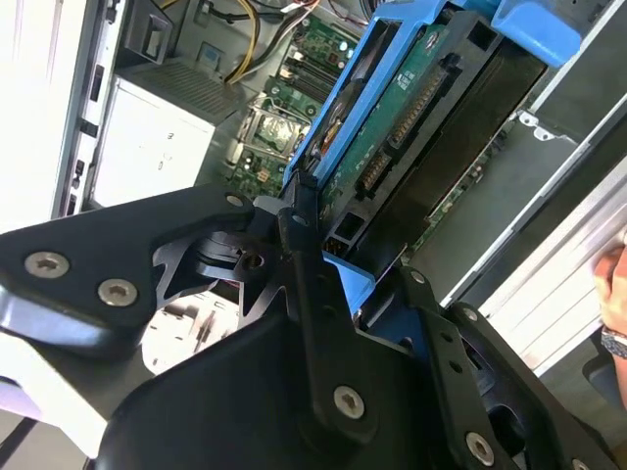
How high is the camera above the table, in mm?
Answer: About 437mm
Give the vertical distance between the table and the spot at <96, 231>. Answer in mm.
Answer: About 371mm
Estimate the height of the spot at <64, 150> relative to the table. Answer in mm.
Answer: About 166mm
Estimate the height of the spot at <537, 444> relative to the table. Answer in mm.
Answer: About 380mm
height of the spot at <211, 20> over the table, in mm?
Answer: About 0mm
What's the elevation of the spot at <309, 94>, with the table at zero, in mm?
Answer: About 15mm
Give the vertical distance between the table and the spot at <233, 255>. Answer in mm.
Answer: About 346mm
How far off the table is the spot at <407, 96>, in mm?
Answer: About 317mm
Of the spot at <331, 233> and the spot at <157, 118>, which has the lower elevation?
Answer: The spot at <157, 118>
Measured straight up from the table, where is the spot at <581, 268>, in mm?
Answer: About 0mm
